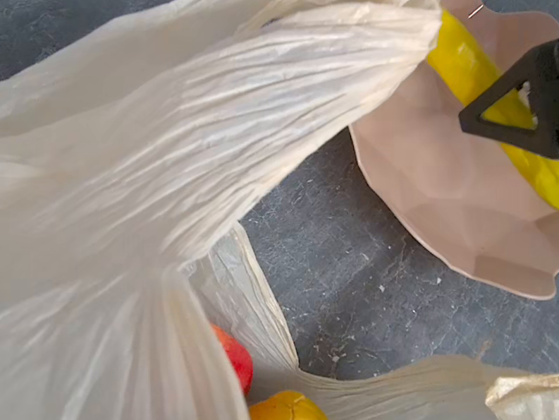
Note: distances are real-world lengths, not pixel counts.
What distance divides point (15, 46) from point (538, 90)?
1.131ft

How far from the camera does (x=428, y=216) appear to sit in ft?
1.275

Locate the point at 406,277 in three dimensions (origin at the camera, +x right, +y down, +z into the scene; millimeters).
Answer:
(94, 48, 379)

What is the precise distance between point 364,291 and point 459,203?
0.119 meters

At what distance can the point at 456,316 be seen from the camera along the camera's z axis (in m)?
0.386

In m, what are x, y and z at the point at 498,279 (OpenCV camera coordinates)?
(0.145, 0.045, 0.343)

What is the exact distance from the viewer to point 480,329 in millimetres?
391

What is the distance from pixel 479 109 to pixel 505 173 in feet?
0.284

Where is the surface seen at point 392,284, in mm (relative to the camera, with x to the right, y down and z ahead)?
(83, 53, 372)

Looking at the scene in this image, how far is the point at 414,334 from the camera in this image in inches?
14.39

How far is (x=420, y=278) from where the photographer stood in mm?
384

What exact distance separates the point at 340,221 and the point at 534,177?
0.136m

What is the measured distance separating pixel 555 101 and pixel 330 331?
7.57 inches

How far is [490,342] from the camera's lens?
39.1cm

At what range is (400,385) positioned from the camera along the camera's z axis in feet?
0.961

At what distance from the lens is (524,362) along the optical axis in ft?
1.308

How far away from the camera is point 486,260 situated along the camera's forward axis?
1.210 ft
